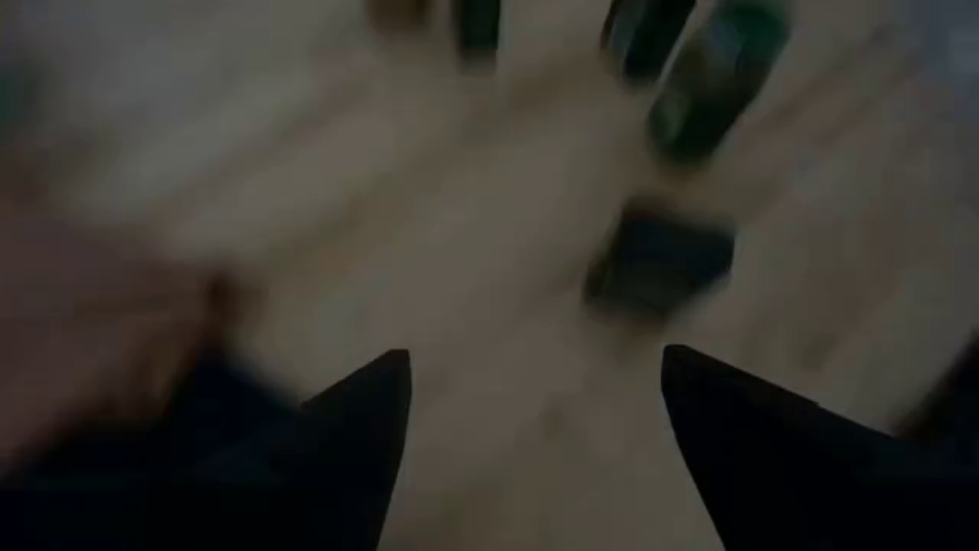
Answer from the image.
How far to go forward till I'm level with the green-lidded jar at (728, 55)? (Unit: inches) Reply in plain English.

Moving straight along its axis, the tool tip reaches the level of the green-lidded jar at (728, 55) after 7.8 in.

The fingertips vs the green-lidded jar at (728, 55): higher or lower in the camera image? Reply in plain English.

In the camera image, the fingertips appear lower than the green-lidded jar at (728, 55).

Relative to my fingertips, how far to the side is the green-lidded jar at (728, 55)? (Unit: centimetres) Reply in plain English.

The left/right displacement of the green-lidded jar at (728, 55) relative to the tool tip is 11.8 cm right.

